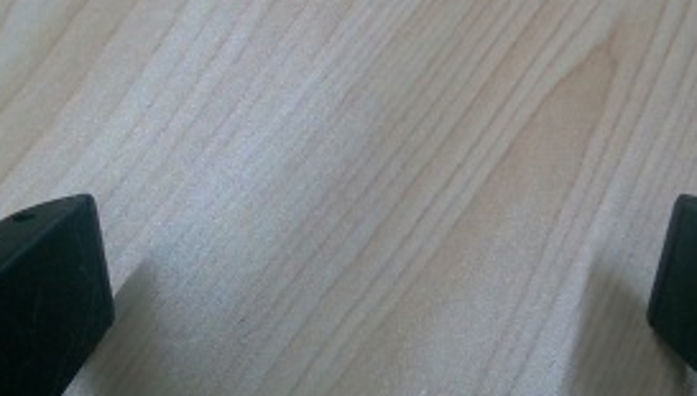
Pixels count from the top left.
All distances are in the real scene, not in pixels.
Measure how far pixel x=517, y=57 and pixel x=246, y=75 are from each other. 5.7 cm.
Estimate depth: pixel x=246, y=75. 11.5 cm.
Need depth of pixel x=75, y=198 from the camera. 7.9 cm.
